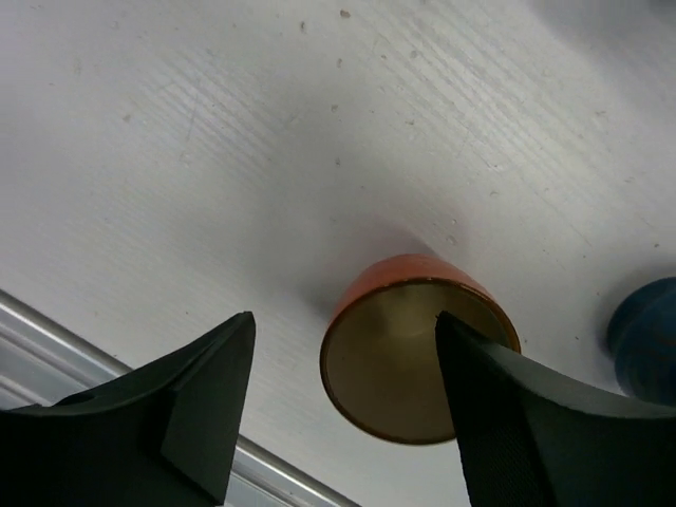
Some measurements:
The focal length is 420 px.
Distance the end effector must still advance to draw level with the brown cup in centimeters?
0.8 cm
What's the left-right separation from the fingertips to the brown cup in centimeters?
Right 1.6 cm
